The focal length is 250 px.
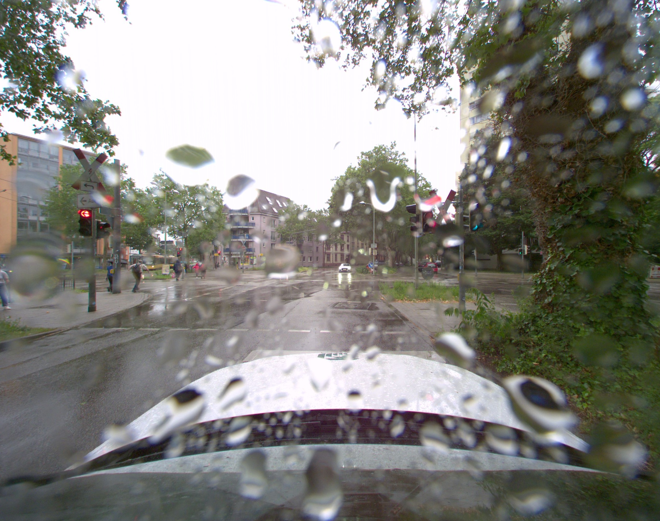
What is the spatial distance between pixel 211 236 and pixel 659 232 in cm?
4780

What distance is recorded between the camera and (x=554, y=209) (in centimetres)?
2529

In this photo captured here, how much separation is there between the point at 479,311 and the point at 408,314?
85.4 inches

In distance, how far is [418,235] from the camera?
23.9ft

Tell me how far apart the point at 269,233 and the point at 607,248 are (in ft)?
184

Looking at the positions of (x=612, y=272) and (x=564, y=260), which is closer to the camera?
(x=612, y=272)

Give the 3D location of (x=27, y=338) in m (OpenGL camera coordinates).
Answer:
(-6.06, -1.55, -4.87)

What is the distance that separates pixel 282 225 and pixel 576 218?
149ft

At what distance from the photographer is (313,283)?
15.9 metres

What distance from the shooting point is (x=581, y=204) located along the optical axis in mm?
24241

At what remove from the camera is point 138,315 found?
12.9 meters

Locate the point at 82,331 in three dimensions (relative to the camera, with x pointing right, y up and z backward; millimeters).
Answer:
(-5578, -1585, -5459)

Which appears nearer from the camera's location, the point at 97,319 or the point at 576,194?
the point at 97,319

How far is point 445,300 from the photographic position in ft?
30.0

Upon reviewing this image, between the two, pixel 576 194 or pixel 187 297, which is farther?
pixel 576 194

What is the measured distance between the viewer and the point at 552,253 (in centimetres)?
3794

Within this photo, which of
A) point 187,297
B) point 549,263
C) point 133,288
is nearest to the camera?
point 187,297

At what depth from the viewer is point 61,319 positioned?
671 centimetres

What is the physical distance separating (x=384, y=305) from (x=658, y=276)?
2872 cm

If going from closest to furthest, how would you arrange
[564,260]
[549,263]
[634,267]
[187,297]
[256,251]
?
[187,297], [634,267], [564,260], [549,263], [256,251]

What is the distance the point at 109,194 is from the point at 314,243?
203 ft

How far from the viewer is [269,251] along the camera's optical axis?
183ft

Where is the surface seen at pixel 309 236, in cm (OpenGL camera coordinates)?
(-568, 509, -5591)
